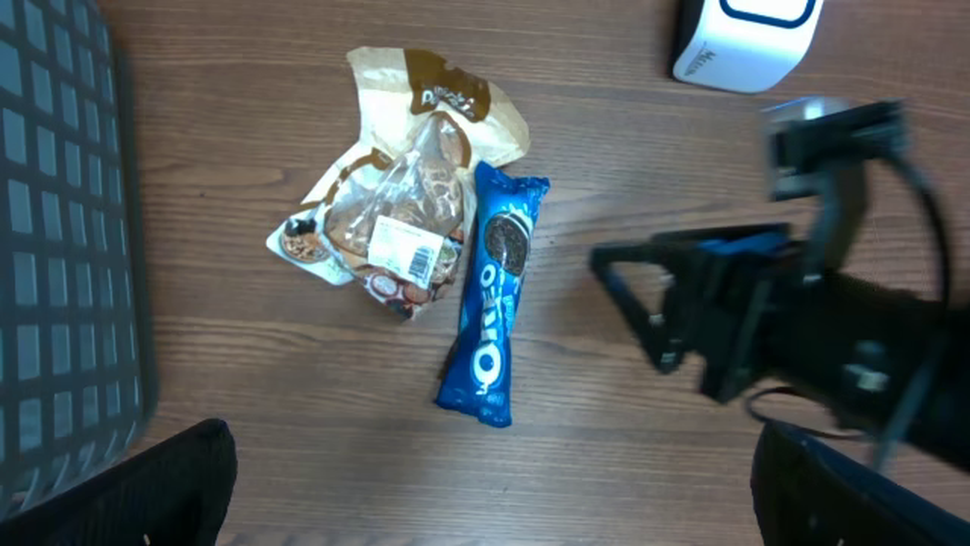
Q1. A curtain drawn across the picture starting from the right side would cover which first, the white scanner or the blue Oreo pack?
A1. the white scanner

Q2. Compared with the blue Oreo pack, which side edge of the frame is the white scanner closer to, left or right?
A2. right

